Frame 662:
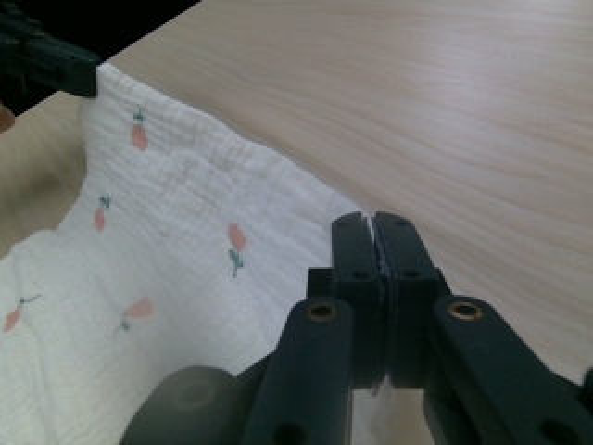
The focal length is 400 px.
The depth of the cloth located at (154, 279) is 0.24 metres.
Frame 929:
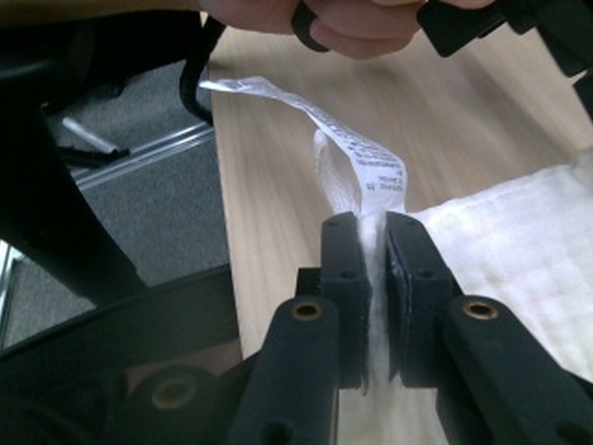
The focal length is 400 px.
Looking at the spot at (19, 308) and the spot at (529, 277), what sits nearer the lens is the spot at (529, 277).
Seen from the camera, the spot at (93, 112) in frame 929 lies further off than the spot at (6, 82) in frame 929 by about 1.29 metres.
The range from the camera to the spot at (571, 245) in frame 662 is 0.17 metres.
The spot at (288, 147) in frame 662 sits 0.28 metres from the camera.
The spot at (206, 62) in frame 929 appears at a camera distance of 0.26 metres.
